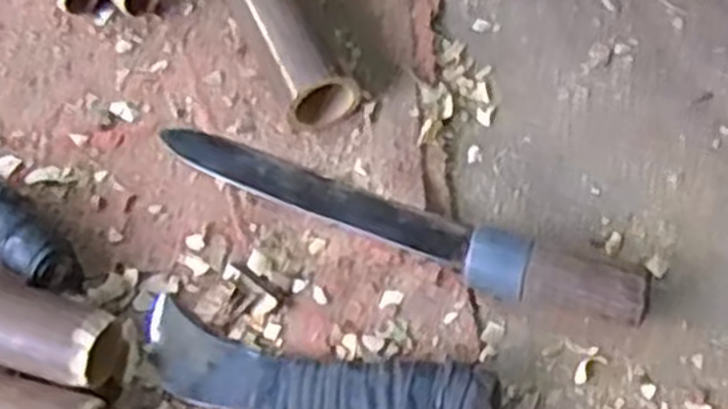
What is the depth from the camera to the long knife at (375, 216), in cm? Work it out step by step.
Opposite edges: (173, 153), (650, 302)
Actual span parallel to the image plane ≈ 31.1 cm
Apparent span = √((650 − 173)² + (302 − 153)²) = 500 px
Focal length ≈ 940 px
Depth = focal length × actual span / apparent span = 940 × 31.1 / 500 = 58.5 cm
